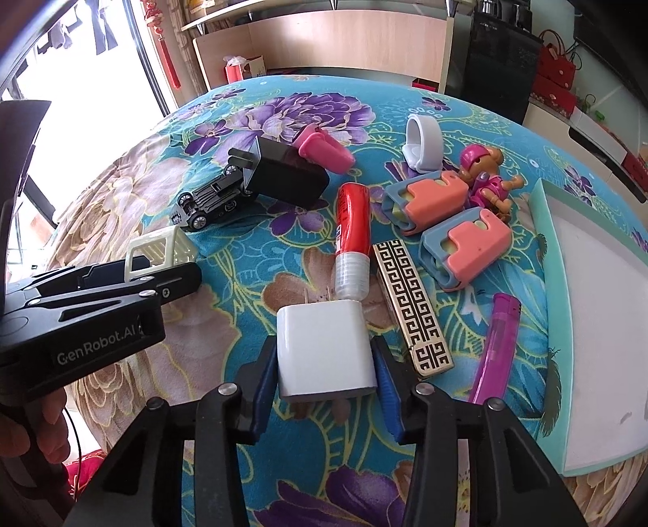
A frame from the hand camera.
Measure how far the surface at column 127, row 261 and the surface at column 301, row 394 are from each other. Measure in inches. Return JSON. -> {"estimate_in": 5.8}
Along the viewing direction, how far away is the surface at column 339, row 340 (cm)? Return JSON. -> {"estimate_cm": 10.2}
